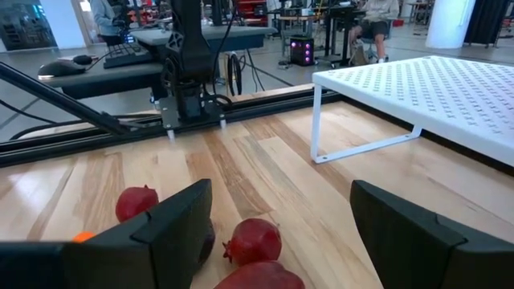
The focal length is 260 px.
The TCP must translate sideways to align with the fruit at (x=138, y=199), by 143 mm to the left.
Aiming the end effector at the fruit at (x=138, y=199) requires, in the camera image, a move down.
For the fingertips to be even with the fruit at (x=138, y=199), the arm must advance 154 mm.
